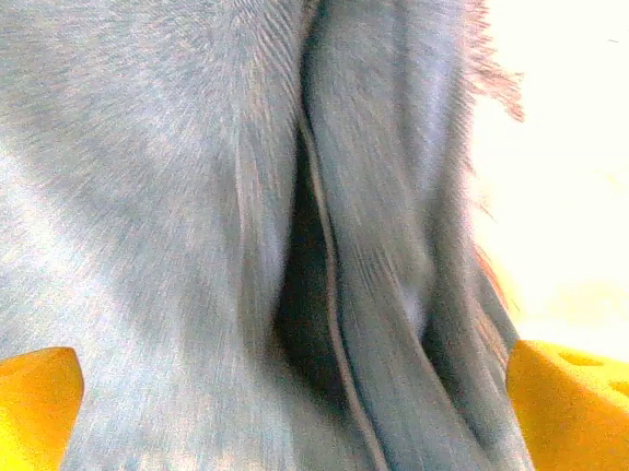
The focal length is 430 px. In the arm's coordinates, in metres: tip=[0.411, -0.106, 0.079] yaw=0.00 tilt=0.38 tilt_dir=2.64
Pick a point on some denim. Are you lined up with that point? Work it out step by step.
Denim: at (197, 148)
Spot straight below the gripper: (340, 274)
Gap right in the picture ≈ -0.053 m
Gap up in the picture ≈ 0.039 m
Picture right, in the arm's axes = (cos(yaw), sin(yaw)) = (cos(0.00), sin(0.00)) = (1.000, 0.000)
Picture up, in the arm's axes = (-sin(yaw), cos(yaw)) = (0.000, 1.000)
Move = gap right · picture right + gap up · picture up = -0.053 · (1.000, 0.000) + 0.039 · (0.000, 1.000) = (-0.053, 0.039) m
Target = tip + move = (0.411, -0.106) + (-0.053, 0.039) = (0.358, -0.067) m
Distance to move = √((-0.053)² + 0.039²) = 0.066 m
Lined up (within 0.02 m)? 0.066 ≥ 0.02, so no
